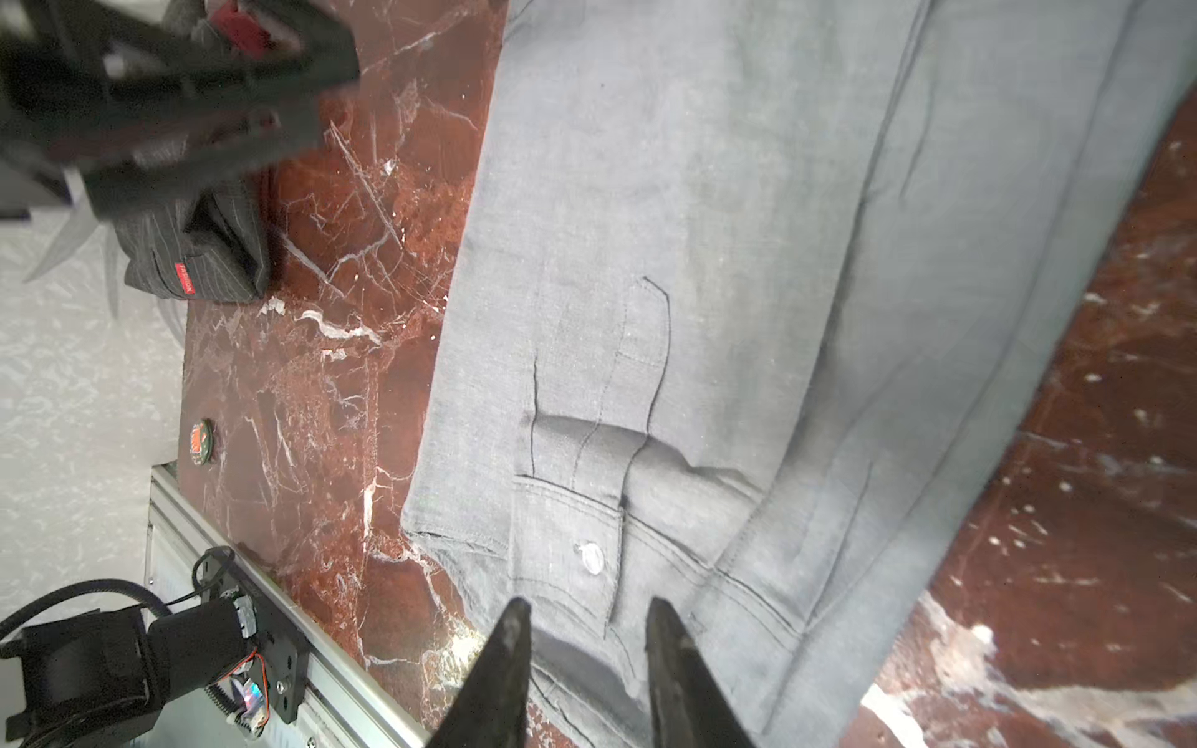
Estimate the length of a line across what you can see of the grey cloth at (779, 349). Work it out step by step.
Physical span ≈ 24.5 cm
Opposite edges: (454, 280), (1026, 402)
Apparent span = √((1026 − 454)² + (402 − 280)²) = 585 px
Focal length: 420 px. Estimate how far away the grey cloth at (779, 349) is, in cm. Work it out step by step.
Distance from the camera = focal length × physical span / apparent span = 420 × 24.5 / 585 = 17.6 cm
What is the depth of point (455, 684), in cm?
26.4
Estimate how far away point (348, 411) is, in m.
0.323
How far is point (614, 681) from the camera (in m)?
0.197
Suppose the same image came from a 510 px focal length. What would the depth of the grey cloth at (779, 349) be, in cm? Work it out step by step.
Distance from the camera = focal length × physical span / apparent span = 510 × 24.5 / 585 = 21.4 cm
